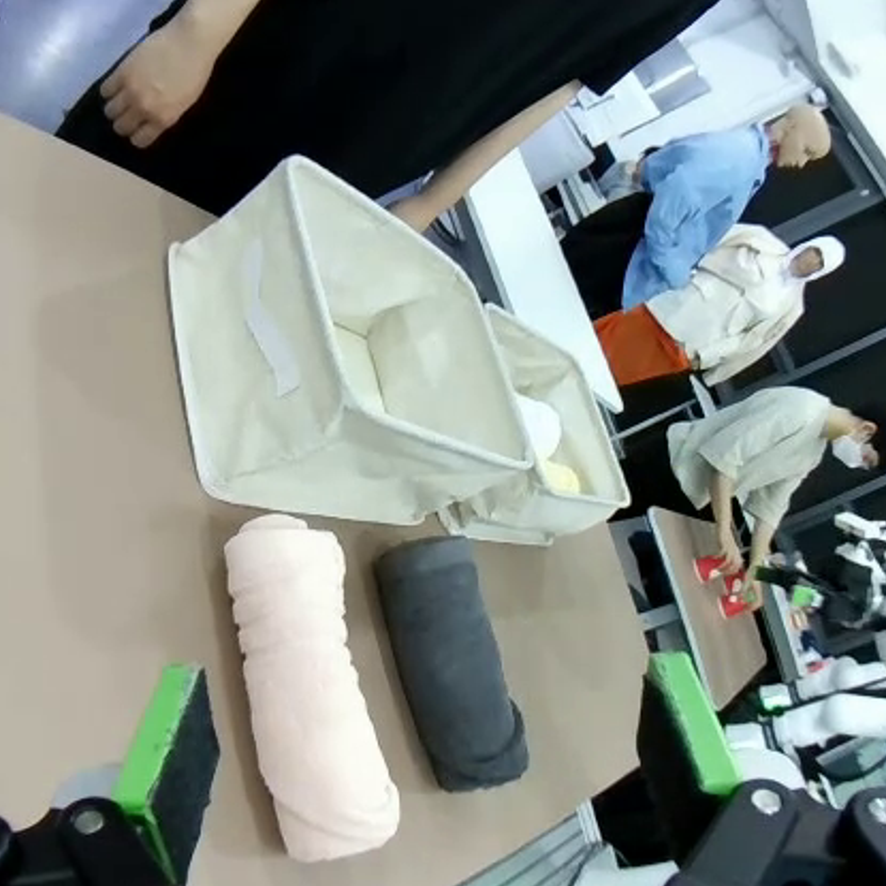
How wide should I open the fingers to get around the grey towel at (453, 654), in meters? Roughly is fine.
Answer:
Probably around 0.08 m.
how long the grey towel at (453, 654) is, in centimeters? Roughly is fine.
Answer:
20 cm end to end.
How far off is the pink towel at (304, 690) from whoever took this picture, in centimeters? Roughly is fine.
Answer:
The camera is 44 cm from the pink towel at (304, 690).
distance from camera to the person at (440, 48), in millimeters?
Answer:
Maybe 624 mm.
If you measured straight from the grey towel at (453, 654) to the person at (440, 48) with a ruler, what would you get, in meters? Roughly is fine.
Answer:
roughly 0.52 m
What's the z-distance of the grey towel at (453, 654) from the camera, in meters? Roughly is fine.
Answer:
I'd say 0.58 m.
